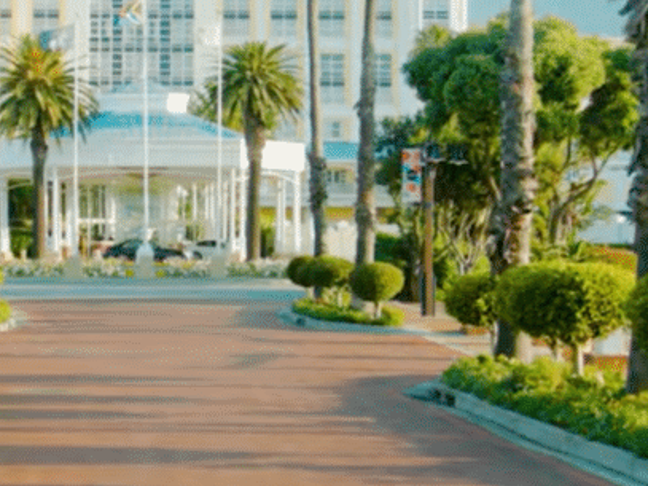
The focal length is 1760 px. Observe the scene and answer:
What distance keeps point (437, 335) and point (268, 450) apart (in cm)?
2095

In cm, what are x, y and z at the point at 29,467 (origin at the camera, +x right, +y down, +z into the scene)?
(-240, 184, 1426)

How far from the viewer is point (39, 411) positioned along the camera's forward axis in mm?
19309

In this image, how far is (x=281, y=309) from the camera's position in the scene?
47988 mm

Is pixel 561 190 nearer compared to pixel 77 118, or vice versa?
pixel 561 190

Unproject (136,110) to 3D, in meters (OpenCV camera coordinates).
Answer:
(-7.86, -5.55, 73.36)

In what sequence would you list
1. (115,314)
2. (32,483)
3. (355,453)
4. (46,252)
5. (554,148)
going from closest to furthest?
(32,483), (355,453), (115,314), (554,148), (46,252)

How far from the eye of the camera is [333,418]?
747 inches

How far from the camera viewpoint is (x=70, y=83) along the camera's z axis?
75.3m

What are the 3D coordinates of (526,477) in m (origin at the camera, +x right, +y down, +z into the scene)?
(1.58, 1.85, 14.18)

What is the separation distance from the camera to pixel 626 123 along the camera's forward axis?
5491 cm

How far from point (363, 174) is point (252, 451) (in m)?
26.2

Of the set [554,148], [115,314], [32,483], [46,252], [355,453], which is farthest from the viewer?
[46,252]

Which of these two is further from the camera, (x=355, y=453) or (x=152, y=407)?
(x=152, y=407)

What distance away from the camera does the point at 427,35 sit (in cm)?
5918

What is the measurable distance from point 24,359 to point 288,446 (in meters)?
13.1

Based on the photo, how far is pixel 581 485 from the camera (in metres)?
13.7

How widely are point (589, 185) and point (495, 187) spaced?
15.0 ft

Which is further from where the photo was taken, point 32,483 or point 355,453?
point 355,453

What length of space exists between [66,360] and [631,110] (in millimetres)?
30902

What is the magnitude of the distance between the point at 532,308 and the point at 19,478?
23.9 ft

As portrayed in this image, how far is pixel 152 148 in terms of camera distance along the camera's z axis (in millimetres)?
70423

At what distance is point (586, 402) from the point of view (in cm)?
1707
